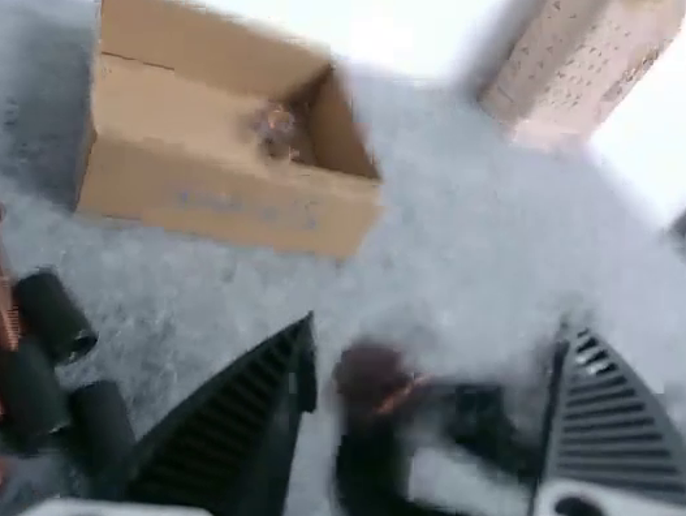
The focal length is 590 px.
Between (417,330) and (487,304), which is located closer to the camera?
(417,330)

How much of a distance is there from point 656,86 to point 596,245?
0.28 m

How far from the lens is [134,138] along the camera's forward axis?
0.24 meters

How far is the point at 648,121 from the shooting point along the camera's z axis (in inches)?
28.16

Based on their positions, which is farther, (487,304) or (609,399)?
(487,304)

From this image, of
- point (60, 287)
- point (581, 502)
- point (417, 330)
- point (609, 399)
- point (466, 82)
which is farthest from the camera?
point (466, 82)

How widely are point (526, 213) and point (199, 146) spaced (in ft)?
0.92

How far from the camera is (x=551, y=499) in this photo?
75 millimetres

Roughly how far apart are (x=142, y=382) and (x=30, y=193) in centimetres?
10.6

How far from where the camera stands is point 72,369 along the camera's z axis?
21.7 cm

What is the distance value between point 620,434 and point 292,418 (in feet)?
0.18

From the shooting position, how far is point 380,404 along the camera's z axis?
122 mm

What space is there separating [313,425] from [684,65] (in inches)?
25.26

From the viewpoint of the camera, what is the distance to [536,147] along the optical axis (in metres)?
0.60

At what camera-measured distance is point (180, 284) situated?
0.877 ft

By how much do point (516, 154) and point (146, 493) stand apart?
1.795 feet

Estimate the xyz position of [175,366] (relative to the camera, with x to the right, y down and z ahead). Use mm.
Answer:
(-67, 43, 236)

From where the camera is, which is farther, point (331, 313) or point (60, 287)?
point (331, 313)

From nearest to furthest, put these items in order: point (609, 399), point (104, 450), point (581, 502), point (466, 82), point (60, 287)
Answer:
point (581, 502), point (609, 399), point (104, 450), point (60, 287), point (466, 82)

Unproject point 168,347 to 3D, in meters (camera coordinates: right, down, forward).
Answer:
(-0.071, 0.036, 0.241)

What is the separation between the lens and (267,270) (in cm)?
30.0

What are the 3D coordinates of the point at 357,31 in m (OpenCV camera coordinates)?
(0.012, -0.195, 0.504)

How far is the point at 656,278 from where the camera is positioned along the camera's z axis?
1.703 feet
